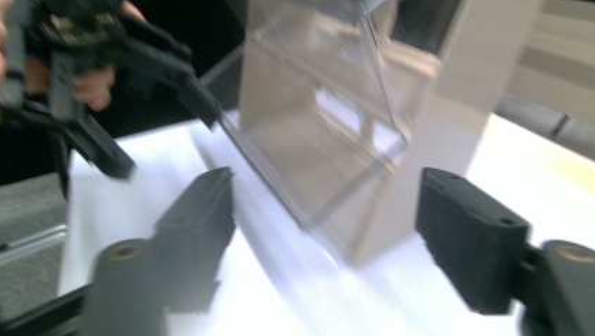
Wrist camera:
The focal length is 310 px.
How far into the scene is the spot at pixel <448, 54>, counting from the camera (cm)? It's about 17.0 centimeters away.
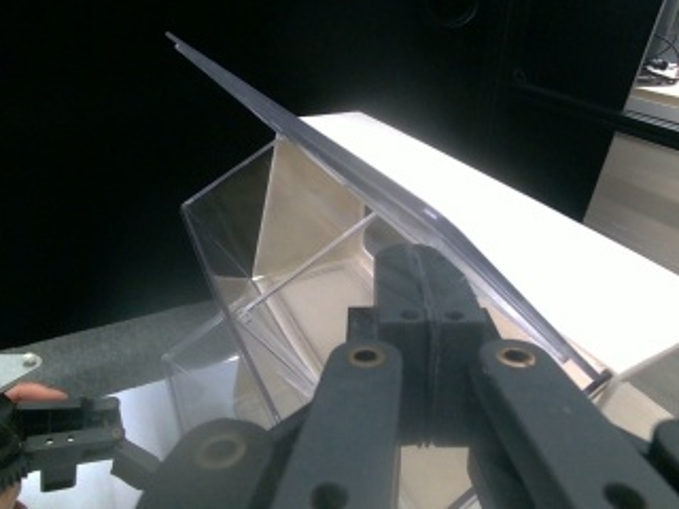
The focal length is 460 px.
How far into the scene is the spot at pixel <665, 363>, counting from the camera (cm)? It's about 13.3 centimeters away.
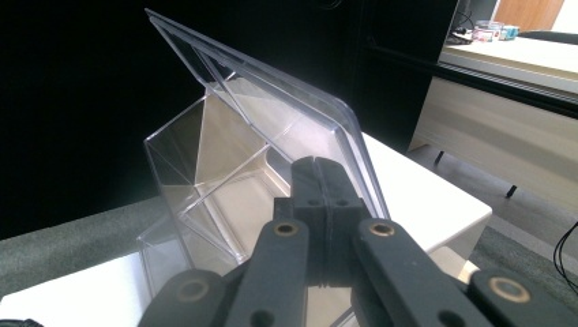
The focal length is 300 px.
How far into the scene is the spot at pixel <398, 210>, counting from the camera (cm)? It's about 15.1 centimeters away.
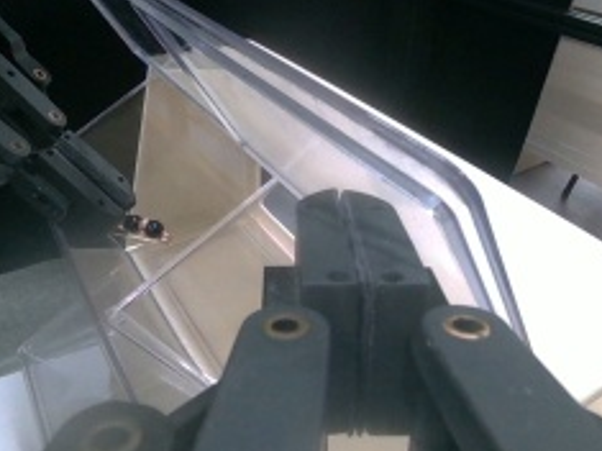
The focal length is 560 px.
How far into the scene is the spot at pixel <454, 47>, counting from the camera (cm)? It's about 127.6 centimeters away.
